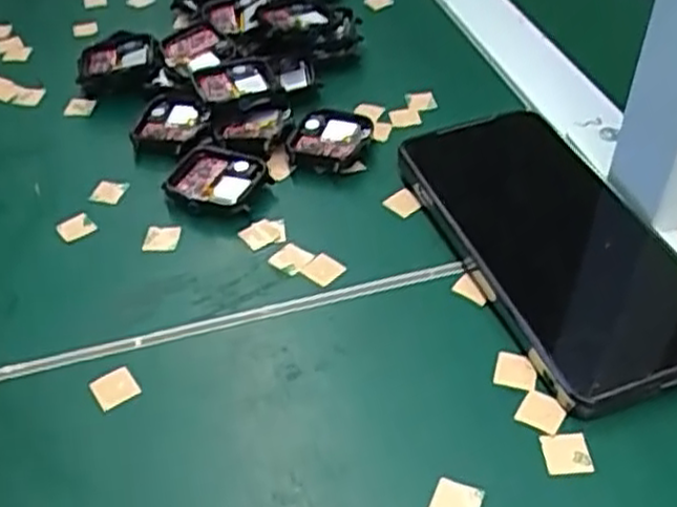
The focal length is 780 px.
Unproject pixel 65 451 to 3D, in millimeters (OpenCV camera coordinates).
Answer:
(-98, 72, 278)

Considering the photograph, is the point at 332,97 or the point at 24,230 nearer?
the point at 24,230

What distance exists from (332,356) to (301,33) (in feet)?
0.708

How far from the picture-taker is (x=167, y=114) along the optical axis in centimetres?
41.0

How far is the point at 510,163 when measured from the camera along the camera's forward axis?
14.08 inches

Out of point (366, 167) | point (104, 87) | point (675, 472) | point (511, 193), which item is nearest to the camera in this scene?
point (675, 472)

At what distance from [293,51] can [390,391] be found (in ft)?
0.743

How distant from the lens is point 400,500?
0.259 metres

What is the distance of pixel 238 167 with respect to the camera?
0.376 metres

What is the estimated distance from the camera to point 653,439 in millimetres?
271

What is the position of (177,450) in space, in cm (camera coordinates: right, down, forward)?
(-5.6, 6.9, 27.1)

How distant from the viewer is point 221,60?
0.433 m

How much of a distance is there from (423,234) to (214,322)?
0.337 ft

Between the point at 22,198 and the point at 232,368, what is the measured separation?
161mm

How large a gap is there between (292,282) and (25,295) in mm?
115

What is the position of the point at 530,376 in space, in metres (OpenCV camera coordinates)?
(0.072, 0.046, 0.292)

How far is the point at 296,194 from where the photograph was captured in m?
0.383

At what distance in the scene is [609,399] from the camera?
27.7 cm

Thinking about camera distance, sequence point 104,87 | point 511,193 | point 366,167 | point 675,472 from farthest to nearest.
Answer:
1. point 104,87
2. point 366,167
3. point 511,193
4. point 675,472

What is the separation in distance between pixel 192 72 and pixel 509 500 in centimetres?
28.9

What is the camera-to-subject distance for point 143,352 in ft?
1.018

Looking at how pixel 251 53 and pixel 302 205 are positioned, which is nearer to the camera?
pixel 302 205

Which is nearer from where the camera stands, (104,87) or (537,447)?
(537,447)
